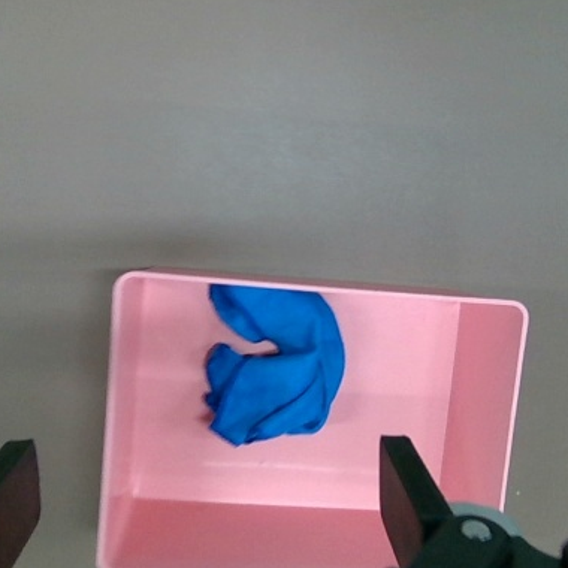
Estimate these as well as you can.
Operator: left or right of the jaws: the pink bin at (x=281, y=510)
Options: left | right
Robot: right
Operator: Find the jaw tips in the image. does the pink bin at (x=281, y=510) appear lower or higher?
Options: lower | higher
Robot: lower
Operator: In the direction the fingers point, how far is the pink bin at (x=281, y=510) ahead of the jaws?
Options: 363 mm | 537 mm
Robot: 363 mm
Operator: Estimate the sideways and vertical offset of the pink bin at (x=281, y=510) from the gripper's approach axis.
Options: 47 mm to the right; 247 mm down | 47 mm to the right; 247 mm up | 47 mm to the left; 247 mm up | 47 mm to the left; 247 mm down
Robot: 47 mm to the right; 247 mm down
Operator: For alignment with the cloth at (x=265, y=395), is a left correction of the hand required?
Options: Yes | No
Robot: No
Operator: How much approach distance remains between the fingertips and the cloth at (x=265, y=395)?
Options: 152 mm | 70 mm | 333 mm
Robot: 333 mm
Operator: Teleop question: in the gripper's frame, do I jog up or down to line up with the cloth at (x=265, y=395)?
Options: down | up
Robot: down
